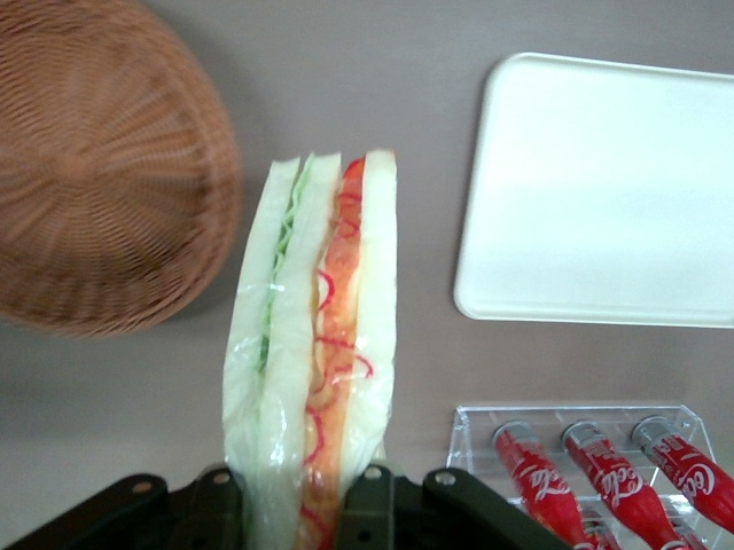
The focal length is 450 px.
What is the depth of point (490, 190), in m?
0.445
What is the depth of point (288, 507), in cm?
10.4
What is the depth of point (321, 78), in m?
0.398
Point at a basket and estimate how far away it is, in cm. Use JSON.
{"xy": [99, 172], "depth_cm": 40.0}
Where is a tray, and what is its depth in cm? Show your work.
Pixel: (607, 195)
Opposite edges: (592, 322), (602, 62)
Apparent size = sqrt((602 - 592)^2 + (322 - 62)^2) = 260 px
Real size: about 27.2 cm
Distance from the camera = focal length * real size / apparent size = 450 * 27.2 / 260 = 47.1 cm
